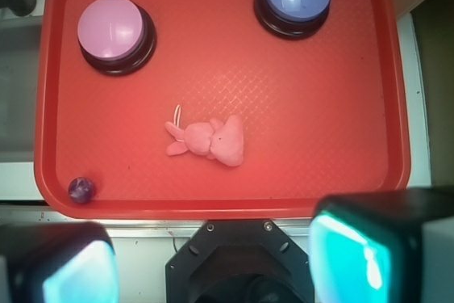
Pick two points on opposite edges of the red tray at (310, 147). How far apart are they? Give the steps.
Physical span ≈ 40.5 cm
Edges: (38, 86), (403, 86)
Apparent span = 403 - 38 = 365 px
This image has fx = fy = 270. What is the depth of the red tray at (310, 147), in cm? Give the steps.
Distance from the camera = focal length · physical span / apparent span = 270 · 40.5 / 365 = 30.0 cm
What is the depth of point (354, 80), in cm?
30.0
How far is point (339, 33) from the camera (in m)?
0.306
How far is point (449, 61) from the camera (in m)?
0.265
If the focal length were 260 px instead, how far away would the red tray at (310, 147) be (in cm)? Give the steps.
Distance from the camera = focal length · physical span / apparent span = 260 · 40.5 / 365 = 28.8 cm
